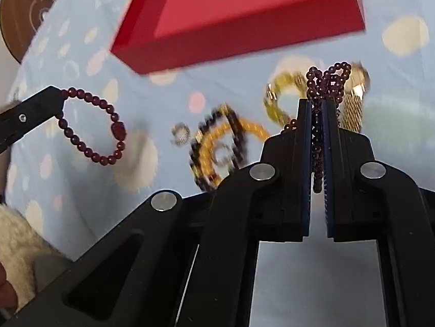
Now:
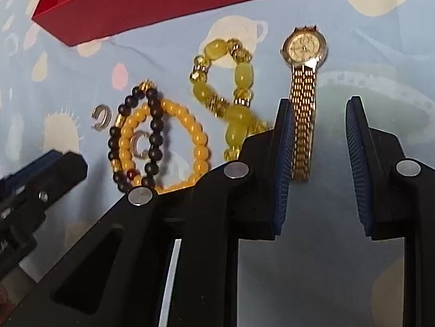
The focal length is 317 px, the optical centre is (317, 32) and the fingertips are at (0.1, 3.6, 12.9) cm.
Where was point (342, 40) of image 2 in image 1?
[380, 73]
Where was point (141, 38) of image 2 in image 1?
[214, 71]
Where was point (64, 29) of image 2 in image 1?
[137, 62]
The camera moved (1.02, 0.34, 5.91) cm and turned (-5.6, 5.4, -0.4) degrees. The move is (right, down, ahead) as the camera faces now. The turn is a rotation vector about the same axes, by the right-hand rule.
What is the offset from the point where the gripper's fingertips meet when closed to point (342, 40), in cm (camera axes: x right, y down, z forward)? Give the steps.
In image 1: (380, 73)
Lens distortion: small
Without the rotation = (380, 73) rotated by (5.6, -5.4, 0.4) degrees = (349, 42)
Shift in x = 349 − 342 = 7 px, too small to triangulate
Estimated depth ≈ 16.2 cm
Right of the camera = (x − centre x) × depth / focal length = (342 − 317) × 16.2 / 317 = 1.3 cm
Down from the camera = (y − centre y) × depth / focal length = (40 − 32) × 16.2 / 317 = 0.4 cm
From the fingertips = (right, down, depth) − fingertips = (1.3, 0.4, 16.2) − (0.1, 3.6, 12.9) = (1.2, -3.2, 3.3) cm
Between the fingers? no
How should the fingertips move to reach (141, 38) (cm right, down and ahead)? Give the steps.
In image 1: (214, 71)
Lens distortion: too large to triangulate
Estimated depth ≈ 20.1 cm
Right of the camera ≈ -12.5 cm
Down from the camera ≈ 0.5 cm
From the fingertips = (right, down, depth) − fingertips = (-12.5, 0.5, 20.1) − (0.1, 3.6, 12.9) = (-12.6, -3.1, 7.2) cm
Between the fingers? no
